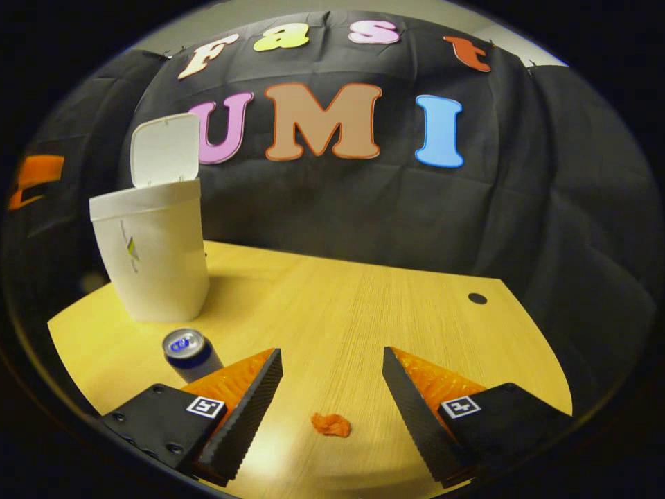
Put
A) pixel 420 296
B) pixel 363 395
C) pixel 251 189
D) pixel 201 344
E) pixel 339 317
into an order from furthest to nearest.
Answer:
pixel 251 189
pixel 420 296
pixel 339 317
pixel 363 395
pixel 201 344

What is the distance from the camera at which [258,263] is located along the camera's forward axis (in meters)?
0.61

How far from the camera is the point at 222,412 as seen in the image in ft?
0.20

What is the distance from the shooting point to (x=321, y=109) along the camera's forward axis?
588mm

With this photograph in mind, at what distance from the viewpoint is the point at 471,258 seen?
672 millimetres

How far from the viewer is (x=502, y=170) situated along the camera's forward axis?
0.55 m

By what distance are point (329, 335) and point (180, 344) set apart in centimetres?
24.1

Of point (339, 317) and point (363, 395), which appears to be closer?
point (363, 395)

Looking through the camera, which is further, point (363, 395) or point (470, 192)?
point (470, 192)

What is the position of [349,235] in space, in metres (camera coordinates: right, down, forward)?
(0.054, -0.053, 0.723)

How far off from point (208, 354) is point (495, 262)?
2.782ft

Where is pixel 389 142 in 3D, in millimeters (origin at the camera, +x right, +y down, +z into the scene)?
(170, -366, 600)

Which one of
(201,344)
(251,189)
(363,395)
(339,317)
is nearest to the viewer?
(201,344)

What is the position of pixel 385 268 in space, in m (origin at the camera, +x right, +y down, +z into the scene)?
(0.149, 0.058, 0.627)

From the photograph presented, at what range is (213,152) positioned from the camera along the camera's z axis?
67.9 centimetres

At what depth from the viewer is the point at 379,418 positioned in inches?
7.40

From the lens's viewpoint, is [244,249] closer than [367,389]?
No

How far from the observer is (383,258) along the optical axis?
730mm

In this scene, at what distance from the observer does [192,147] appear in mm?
401

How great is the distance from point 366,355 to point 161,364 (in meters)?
0.32

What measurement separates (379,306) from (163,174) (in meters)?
0.58

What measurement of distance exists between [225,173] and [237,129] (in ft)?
0.61

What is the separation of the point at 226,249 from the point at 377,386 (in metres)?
0.66
